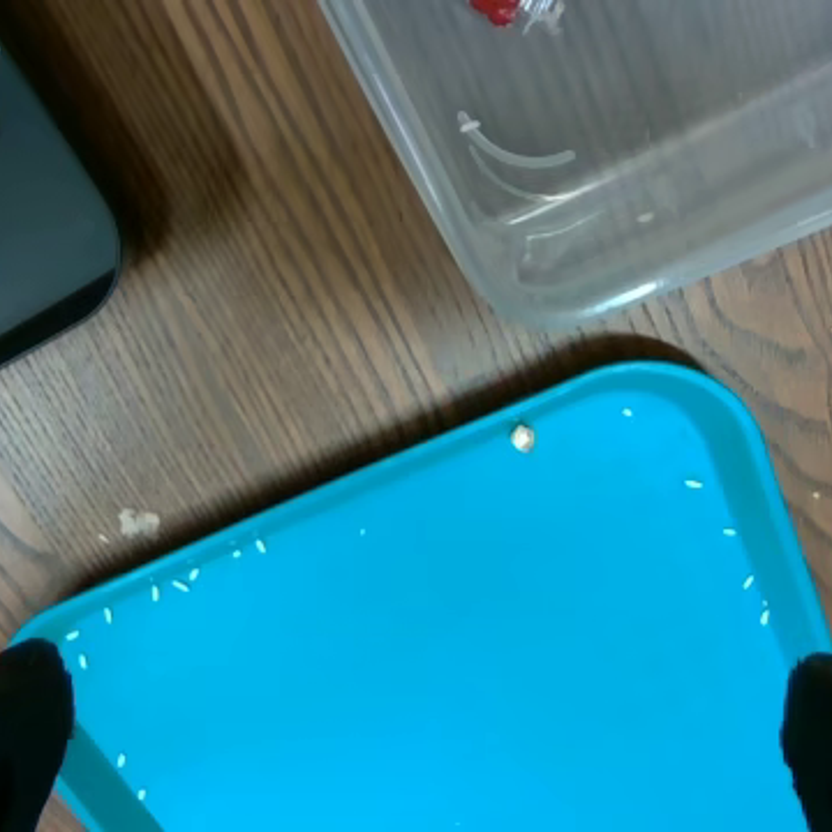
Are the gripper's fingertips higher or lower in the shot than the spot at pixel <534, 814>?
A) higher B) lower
A
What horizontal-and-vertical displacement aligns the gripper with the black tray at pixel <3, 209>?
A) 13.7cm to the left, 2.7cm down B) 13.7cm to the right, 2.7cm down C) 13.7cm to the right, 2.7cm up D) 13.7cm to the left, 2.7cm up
D
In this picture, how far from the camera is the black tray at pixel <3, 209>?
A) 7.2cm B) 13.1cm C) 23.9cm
C
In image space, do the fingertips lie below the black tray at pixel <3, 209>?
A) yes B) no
A
